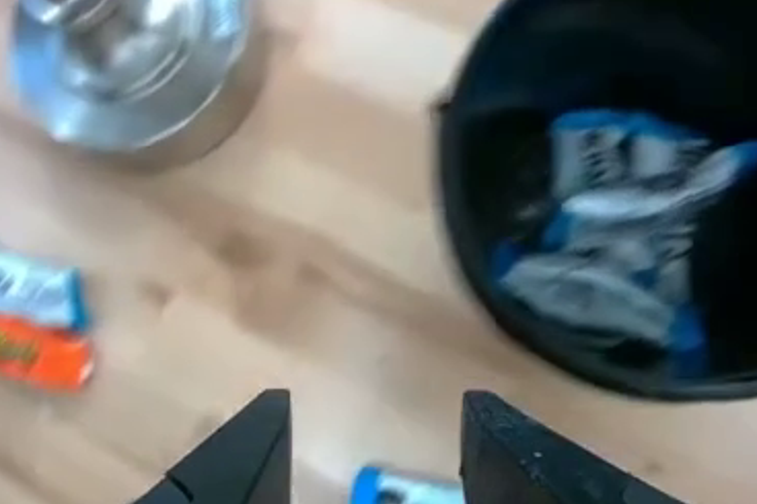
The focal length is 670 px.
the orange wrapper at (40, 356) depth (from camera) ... 33.9 centimetres.
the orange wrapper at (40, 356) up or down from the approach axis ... Down.
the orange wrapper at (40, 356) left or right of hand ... Left.
